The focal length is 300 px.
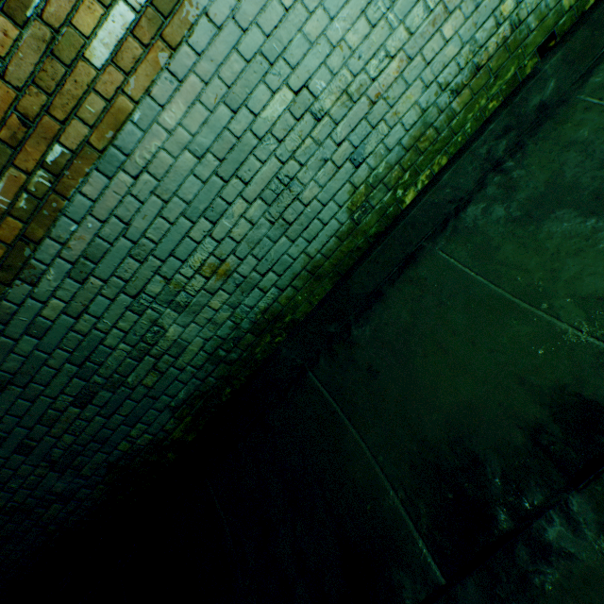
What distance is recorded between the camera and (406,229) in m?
2.11

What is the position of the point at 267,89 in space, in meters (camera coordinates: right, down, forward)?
(-0.19, -1.17, 1.66)

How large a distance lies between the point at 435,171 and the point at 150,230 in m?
1.92

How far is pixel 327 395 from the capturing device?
2.17m

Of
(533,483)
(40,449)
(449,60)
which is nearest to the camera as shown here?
(533,483)

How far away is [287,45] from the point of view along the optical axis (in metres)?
1.60

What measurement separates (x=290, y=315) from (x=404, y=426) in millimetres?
1061

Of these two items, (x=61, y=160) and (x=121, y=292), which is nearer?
(x=61, y=160)

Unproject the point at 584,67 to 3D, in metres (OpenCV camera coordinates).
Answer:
(1.84, -1.52, 1.96)

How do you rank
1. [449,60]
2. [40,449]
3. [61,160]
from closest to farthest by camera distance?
[61,160] < [449,60] < [40,449]

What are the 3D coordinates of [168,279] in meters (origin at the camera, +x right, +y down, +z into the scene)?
(-0.86, -0.14, 1.94)

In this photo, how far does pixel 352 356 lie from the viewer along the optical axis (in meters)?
2.16

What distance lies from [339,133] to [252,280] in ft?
3.54

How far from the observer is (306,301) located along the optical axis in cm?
227

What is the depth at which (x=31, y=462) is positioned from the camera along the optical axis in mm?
2229

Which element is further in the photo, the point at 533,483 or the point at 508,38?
the point at 508,38

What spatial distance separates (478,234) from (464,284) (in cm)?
35

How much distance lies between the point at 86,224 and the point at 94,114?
560 millimetres

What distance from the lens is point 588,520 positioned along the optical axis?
1.21 meters

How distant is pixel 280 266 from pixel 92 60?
140 cm

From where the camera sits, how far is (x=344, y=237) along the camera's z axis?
2135 mm

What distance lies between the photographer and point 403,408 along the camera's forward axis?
6.11 feet

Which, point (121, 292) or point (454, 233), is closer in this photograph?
point (121, 292)
